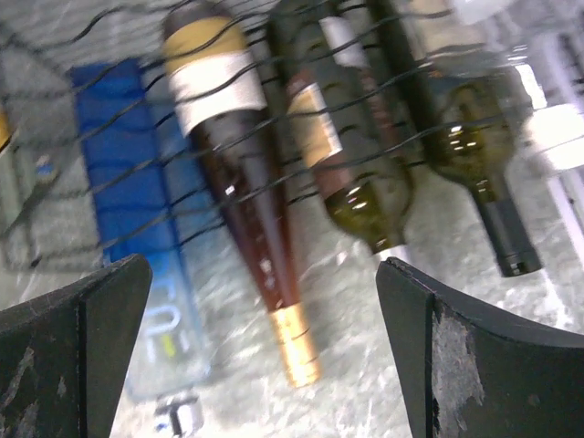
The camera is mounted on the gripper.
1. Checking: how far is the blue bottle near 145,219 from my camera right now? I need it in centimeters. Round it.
31 centimeters.
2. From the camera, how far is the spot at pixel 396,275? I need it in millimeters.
130 millimeters.
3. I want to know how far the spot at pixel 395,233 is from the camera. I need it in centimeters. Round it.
30 centimeters.
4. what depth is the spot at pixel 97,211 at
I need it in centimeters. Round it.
30 centimeters.
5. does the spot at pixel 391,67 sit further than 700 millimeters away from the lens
Nope.
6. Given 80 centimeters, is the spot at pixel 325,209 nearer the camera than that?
Yep.
